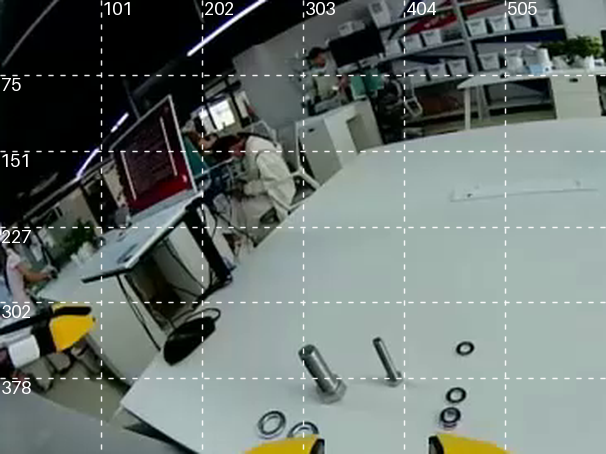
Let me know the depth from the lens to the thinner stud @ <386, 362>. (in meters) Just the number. 0.310
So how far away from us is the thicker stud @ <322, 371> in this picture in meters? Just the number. 0.324
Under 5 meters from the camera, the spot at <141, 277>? Yes
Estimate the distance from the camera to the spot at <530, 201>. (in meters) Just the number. 0.521
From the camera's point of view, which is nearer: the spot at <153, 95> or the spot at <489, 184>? spot at <489, 184>
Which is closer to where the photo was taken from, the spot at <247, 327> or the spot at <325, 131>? spot at <247, 327>
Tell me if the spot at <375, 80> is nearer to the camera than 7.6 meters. Yes
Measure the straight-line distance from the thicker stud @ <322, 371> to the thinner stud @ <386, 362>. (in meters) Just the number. 0.065
